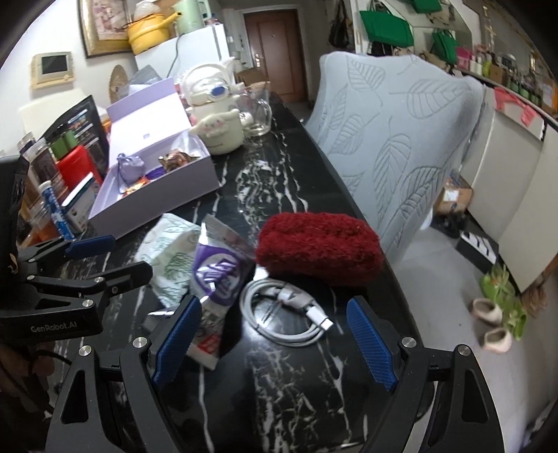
[request] To get the lavender box at x=148, y=120 over to the dark red fluffy cloth at x=338, y=249, would it have to go right or left in the image?
[reply] Right.
[request] The lavender box at x=148, y=120 stays where it is. Does the purple pouch at x=223, y=261 need to move up or down in the image to get there?
[reply] Up.
[request] With fingers that open to 6.7cm, is the dark red fluffy cloth at x=338, y=249 narrow enough for the gripper to close around it?
[reply] Yes.
[request] Would a person carrying the purple pouch at x=223, y=261 over to the dark red fluffy cloth at x=338, y=249 have to move it toward the right or the left side of the photo?
[reply] Right.
[request] With the camera as the reference point, is the dark red fluffy cloth at x=338, y=249 closer or farther than the lavender box at x=148, y=120?
[reply] Closer.
[request] The purple pouch at x=223, y=261 is the goal; which way does the lavender box at x=148, y=120 move relative to the camera: farther or closer?
[reply] Closer.
